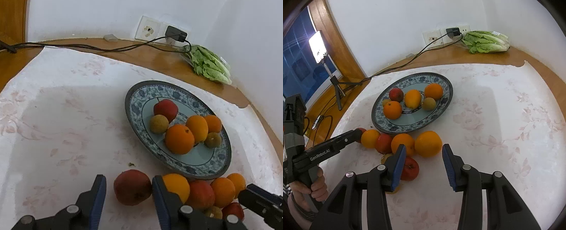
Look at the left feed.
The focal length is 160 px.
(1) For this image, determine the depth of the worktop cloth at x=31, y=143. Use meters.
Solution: 0.124 meters
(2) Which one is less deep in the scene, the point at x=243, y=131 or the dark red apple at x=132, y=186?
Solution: The dark red apple at x=132, y=186
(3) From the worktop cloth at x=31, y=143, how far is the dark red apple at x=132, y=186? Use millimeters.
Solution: 106 millimeters
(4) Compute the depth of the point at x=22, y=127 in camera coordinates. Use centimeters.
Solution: 13.1 centimeters
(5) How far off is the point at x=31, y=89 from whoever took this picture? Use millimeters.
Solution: 173 millimeters
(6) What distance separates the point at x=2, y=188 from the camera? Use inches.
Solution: 3.2 inches
